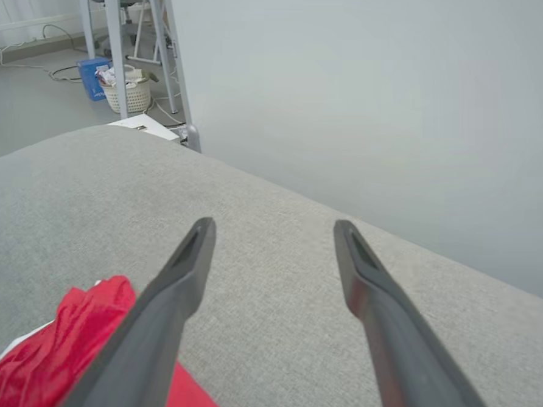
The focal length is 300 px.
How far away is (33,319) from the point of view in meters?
0.261

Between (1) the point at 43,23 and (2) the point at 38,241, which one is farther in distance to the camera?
(1) the point at 43,23

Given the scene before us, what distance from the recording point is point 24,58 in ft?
7.771

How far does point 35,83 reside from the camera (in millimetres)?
2026

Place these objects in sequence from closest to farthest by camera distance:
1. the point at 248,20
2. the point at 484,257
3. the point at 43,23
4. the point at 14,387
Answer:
the point at 14,387 → the point at 484,257 → the point at 248,20 → the point at 43,23

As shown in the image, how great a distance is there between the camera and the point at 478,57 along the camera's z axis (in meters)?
0.368

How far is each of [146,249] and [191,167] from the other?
18.1 centimetres

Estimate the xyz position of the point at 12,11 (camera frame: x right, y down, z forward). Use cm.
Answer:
(-199.0, -148.0, 213.1)

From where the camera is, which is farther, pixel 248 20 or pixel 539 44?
pixel 248 20

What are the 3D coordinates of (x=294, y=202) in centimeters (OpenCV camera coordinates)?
(3.2, -0.1, 41.3)

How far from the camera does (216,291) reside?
28.6 cm

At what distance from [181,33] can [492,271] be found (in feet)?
2.594

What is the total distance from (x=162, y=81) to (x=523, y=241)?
1770mm

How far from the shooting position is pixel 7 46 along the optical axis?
2.202 metres

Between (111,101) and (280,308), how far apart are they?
1611 millimetres

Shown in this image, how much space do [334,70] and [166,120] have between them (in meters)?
1.183

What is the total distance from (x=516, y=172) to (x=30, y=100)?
235.0 centimetres

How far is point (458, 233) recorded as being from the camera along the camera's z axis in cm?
50.3

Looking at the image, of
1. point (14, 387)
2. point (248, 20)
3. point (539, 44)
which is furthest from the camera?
point (248, 20)

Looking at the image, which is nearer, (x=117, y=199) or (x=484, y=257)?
(x=117, y=199)

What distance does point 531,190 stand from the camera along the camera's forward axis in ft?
1.331

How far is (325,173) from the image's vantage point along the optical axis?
624 millimetres

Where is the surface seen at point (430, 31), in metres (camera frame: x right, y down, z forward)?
(0.207, -0.224, 0.386)
